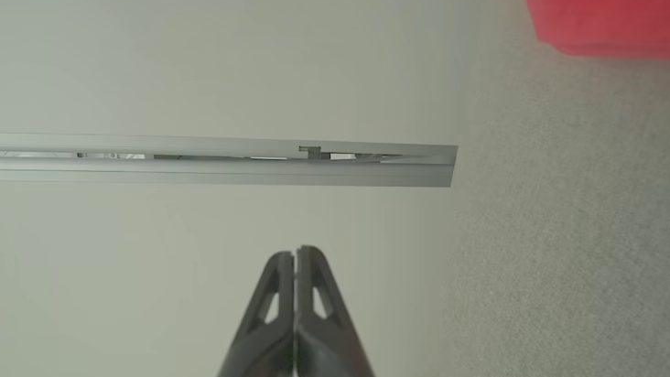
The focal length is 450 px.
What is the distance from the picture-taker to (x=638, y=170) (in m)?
0.192

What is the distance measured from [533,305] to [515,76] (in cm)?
14.6

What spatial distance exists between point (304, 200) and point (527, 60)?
1.307 feet

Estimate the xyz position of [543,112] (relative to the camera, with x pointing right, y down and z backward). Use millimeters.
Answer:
(118, -44, -269)

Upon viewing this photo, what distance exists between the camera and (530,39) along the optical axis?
29.0 centimetres

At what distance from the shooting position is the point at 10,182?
0.576 meters

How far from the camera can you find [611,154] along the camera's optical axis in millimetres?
208

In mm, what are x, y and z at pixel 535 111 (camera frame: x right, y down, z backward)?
(118, -46, -278)

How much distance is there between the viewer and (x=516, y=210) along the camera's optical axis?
293 millimetres

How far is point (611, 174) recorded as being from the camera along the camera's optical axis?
207 mm

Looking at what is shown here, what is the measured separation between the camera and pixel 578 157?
23.2 centimetres

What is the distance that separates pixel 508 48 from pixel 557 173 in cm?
11.3

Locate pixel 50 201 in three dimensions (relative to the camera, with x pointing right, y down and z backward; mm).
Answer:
(-393, 19, -590)

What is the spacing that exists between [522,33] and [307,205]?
39.7 cm

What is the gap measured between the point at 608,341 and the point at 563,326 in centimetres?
3.3

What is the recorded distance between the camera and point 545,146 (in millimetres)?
265

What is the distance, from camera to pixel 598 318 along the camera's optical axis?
212 mm
